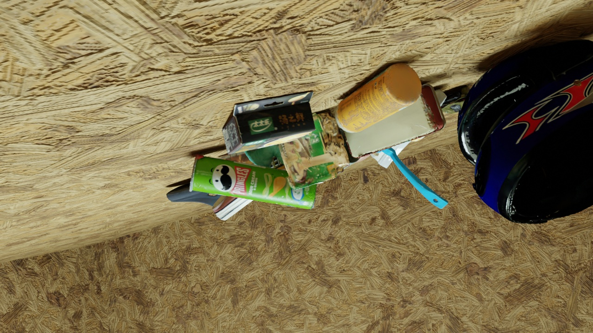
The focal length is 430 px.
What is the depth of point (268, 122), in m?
0.590
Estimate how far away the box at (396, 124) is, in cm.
74.7
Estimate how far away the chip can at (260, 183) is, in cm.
81.0
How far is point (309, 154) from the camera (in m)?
0.724
